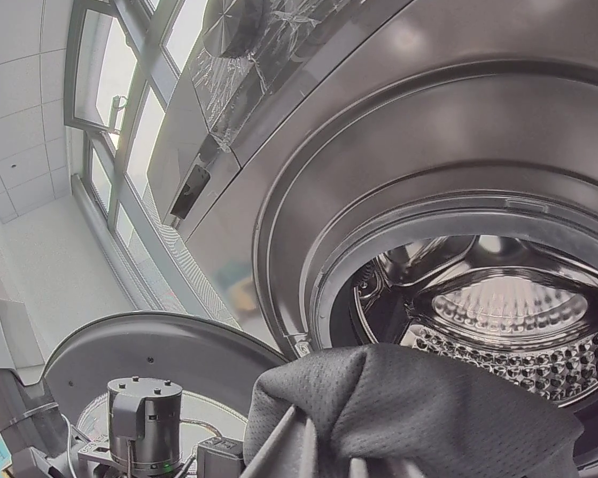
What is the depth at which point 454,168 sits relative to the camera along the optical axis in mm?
136

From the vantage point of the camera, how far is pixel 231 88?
0.609 ft

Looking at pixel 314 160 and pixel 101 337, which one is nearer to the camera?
pixel 314 160

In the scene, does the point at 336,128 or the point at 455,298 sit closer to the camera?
the point at 336,128

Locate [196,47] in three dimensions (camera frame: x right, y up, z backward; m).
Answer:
(-0.092, 0.167, -0.209)

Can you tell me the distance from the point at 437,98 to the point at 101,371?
0.418 m

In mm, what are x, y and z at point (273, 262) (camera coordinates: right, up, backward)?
(-26, -23, -274)

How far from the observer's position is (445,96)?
118 mm

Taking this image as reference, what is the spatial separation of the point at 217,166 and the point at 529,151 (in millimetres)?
235

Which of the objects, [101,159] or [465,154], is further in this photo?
[101,159]

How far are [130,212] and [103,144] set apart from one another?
0.790m

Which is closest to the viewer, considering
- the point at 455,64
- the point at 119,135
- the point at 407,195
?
the point at 455,64

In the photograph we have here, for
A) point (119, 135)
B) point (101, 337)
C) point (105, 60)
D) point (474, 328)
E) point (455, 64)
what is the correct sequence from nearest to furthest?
point (455, 64) → point (101, 337) → point (474, 328) → point (105, 60) → point (119, 135)

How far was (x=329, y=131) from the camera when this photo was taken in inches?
6.54

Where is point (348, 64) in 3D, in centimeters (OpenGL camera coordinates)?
(2.5, 9.6, -13.5)

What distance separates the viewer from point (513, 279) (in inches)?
15.30

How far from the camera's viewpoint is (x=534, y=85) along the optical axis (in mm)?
88

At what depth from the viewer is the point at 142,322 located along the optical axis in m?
0.298

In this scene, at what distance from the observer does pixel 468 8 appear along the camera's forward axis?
0.088 meters

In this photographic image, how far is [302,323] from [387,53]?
264mm

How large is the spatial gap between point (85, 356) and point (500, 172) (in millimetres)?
436

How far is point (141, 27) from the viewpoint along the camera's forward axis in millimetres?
1399

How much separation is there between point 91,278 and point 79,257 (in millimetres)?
303
